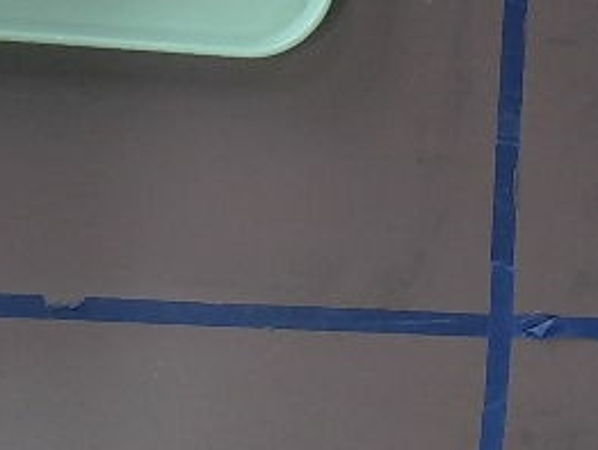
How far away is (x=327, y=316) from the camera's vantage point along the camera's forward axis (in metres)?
0.45

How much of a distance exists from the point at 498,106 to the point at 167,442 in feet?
0.65

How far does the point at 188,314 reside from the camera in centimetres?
44.7

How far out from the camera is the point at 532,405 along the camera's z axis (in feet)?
1.46

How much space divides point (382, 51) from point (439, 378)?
13.9 cm

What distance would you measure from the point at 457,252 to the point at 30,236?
0.581 feet

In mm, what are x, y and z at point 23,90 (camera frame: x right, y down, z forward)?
(-111, -54, 448)

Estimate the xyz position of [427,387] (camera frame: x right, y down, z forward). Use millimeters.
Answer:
(55, 69, 446)

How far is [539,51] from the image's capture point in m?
0.45

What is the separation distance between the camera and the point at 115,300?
1.467ft

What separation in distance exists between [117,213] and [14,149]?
0.159 feet

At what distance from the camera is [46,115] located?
1.469 feet

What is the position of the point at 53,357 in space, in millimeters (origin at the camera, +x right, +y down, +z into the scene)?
(-102, 55, 447)

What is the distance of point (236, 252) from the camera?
1.467 ft

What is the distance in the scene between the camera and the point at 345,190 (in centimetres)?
44.7

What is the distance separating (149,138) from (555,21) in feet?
0.57

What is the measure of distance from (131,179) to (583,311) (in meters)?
0.20

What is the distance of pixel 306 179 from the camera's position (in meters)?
0.45
